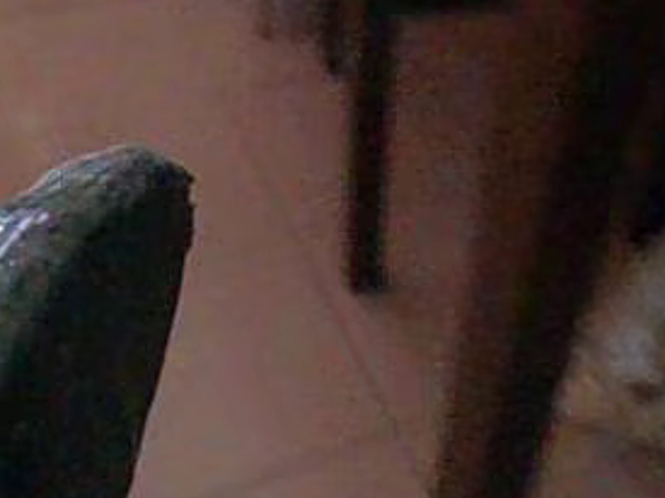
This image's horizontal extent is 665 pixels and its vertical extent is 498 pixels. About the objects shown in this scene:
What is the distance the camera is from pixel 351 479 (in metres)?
0.938

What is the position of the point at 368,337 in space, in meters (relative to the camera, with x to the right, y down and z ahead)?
(0.041, 0.092, 1.041)

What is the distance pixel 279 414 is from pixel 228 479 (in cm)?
8.0

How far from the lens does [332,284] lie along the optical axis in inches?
42.96

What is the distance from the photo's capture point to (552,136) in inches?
19.64

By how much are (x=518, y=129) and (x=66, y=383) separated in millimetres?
478

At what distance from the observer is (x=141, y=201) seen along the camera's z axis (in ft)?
0.299

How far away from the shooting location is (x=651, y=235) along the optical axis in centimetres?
111.0

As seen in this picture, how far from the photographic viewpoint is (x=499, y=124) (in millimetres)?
551

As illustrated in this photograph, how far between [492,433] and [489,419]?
18 mm

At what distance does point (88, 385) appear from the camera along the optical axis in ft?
0.260

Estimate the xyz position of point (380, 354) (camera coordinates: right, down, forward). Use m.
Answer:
(0.053, 0.108, 1.027)

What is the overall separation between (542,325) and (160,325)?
55.1 cm

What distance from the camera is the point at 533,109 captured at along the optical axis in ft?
1.673

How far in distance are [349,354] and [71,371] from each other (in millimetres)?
957

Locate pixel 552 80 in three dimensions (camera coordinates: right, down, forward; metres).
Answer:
(0.112, -0.085, 0.482)

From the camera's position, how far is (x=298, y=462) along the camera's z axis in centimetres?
95.0

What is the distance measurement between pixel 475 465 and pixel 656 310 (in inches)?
10.98
